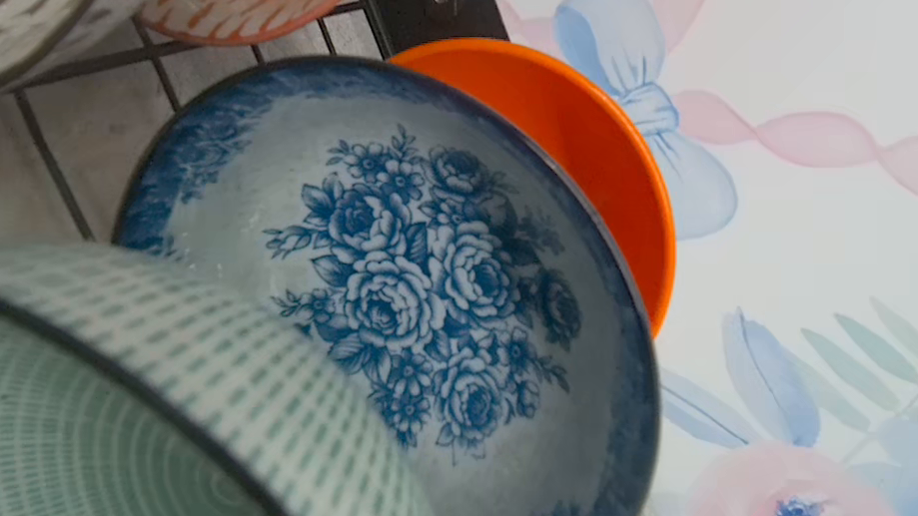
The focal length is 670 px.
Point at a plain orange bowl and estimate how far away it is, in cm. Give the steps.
Pixel: (509, 76)
Edge pixels: (461, 39), (675, 258)
Size in the image = sqrt((675 - 461)^2 + (258 - 39)^2) = 306 px
Physical size ≈ 8.0 cm
Depth = focal length * physical size / size in the image = 670 * 8.0 / 306 = 17.5 cm
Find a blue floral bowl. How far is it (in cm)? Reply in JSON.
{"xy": [330, 184], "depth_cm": 16.8}
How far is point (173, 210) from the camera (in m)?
0.147
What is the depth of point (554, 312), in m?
0.155
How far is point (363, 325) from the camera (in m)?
0.184
